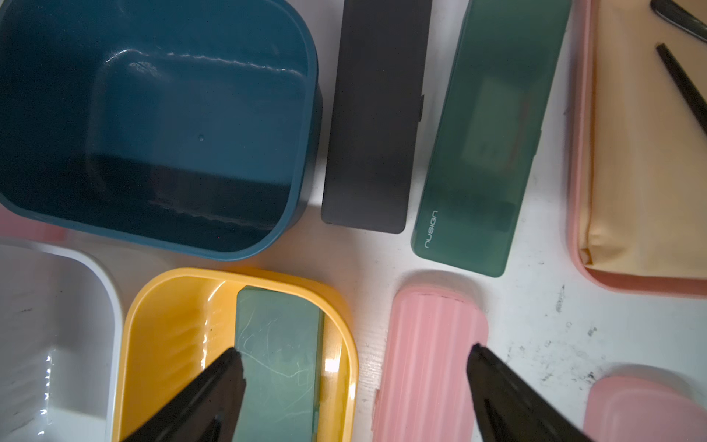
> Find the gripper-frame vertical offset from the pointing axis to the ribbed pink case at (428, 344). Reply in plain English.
The TCP, moving up or down in the gripper's own frame to center on the ribbed pink case at (428, 344), needs to go 3.4 in down.
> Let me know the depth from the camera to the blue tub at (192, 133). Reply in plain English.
9.0 in, roughly.
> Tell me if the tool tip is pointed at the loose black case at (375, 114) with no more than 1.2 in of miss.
no
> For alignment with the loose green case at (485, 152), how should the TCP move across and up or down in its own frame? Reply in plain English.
The sideways and vertical offset from the gripper's axis to the loose green case at (485, 152) is 3.8 in right and 1.8 in up.
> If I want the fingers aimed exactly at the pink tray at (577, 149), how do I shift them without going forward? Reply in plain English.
It needs 6.6 in right and 1.9 in up.
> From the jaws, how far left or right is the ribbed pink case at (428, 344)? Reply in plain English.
2.3 in right to line up with the ribbed pink case at (428, 344).
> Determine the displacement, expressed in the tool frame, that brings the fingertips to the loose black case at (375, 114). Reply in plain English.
In gripper coordinates, the offset from the fingertips to the loose black case at (375, 114) is 0.6 in right, 2.7 in up and 5.6 in forward.
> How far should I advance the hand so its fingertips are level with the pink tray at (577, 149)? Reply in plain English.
Close to 5.0 in.
